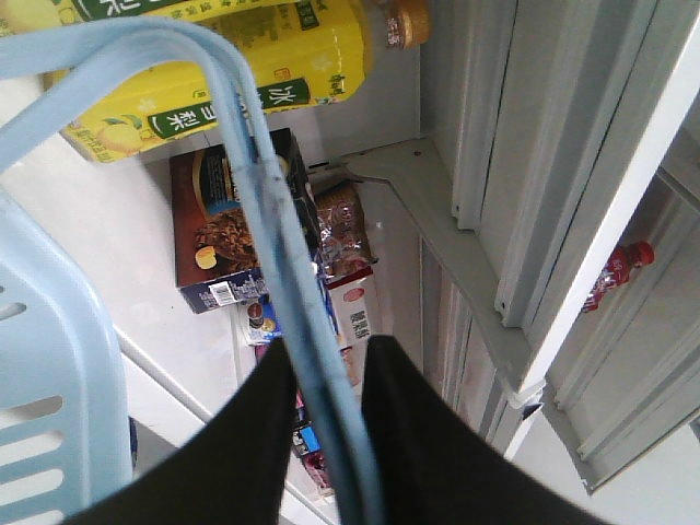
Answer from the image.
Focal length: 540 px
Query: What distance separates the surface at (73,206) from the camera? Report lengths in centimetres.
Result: 28.8 centimetres
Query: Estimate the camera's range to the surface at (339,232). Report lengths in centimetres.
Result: 72.9 centimetres
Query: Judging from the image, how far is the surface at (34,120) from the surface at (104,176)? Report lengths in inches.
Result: 7.7 inches
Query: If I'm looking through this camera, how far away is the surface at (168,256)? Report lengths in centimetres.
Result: 43.8 centimetres
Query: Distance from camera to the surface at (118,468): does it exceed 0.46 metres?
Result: No
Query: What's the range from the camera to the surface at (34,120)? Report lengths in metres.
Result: 0.152 metres
